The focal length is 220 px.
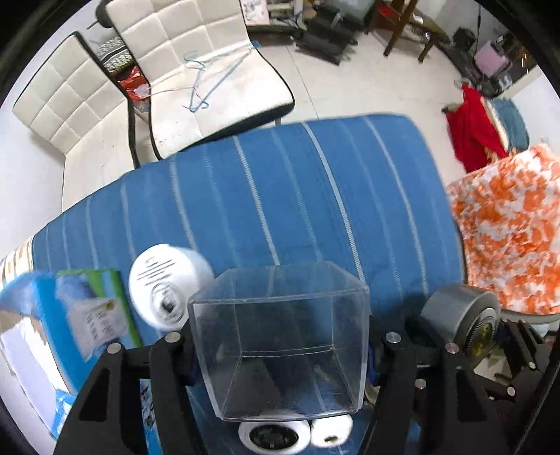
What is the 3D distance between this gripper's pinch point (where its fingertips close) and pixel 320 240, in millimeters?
80

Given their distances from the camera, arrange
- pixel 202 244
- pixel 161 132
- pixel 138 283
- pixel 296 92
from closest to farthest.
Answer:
pixel 138 283 → pixel 202 244 → pixel 161 132 → pixel 296 92

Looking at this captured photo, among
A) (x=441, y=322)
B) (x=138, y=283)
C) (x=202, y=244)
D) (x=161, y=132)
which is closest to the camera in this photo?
(x=441, y=322)

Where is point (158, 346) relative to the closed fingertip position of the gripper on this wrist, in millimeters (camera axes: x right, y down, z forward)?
(-49, 8, -63)

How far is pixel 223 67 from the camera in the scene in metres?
0.538

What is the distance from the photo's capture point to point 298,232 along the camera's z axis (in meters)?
0.194

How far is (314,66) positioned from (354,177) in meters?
1.312

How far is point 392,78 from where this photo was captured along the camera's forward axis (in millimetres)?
1023

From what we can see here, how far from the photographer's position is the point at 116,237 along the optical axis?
0.189m

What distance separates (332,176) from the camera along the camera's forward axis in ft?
0.647

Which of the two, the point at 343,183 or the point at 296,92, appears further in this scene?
the point at 296,92

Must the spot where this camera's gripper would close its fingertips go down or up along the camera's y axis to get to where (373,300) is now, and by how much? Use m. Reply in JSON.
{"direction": "down", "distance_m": 0.026}

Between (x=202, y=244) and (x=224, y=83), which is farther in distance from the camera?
(x=224, y=83)

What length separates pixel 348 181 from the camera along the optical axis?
19.7cm

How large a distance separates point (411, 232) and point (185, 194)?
0.767 feet

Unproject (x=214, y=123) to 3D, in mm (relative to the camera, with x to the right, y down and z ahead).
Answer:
(-189, -320, 519)

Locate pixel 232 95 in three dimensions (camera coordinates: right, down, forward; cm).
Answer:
(-14.7, -42.5, 52.5)

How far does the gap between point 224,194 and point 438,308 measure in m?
0.203

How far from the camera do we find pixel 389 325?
0.190 m

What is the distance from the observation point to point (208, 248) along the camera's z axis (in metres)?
0.191

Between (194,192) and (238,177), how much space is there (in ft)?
0.151

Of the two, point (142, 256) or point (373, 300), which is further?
point (373, 300)

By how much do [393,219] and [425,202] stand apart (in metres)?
0.052

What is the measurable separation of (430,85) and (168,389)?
195.9 centimetres

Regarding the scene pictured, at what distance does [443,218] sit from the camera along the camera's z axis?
0.198m

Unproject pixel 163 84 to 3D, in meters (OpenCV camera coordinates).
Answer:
(-0.423, -0.548, 0.534)

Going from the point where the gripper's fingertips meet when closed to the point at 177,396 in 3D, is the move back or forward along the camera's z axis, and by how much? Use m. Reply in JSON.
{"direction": "back", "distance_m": 0.086}
